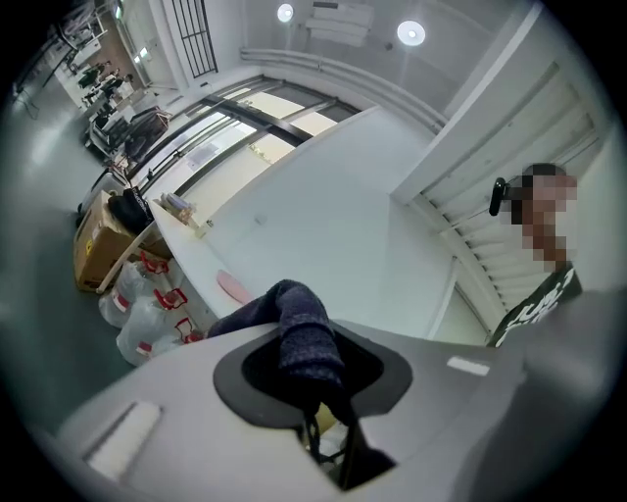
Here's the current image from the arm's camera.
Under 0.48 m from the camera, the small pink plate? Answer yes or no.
No
